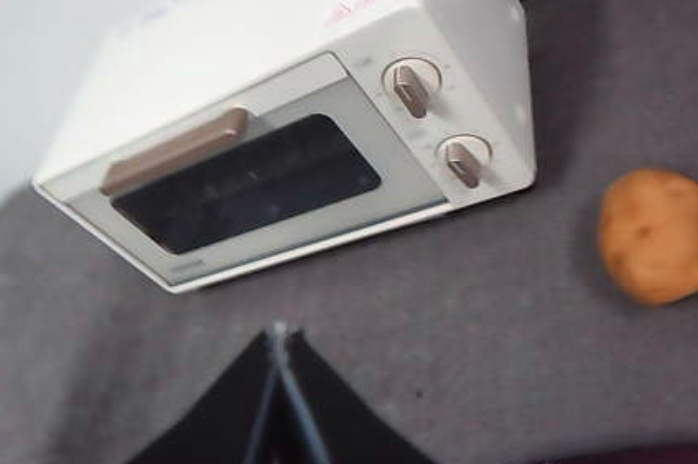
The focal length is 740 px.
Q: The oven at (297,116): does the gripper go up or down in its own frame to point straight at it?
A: For pointing at the oven at (297,116), the required vertical shift in the gripper's frame is down.
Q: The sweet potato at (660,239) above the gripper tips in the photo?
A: Yes.
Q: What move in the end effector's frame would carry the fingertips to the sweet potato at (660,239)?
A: Move the gripper 21.3 cm to the right, 9.8 cm down and 26.9 cm forward.
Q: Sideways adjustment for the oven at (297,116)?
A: Maybe 1.0 cm to the right.
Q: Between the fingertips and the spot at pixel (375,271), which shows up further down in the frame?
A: The fingertips are further down in the frame.
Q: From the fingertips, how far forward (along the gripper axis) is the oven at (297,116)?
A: Roughly 38.7 cm ahead of the tips.
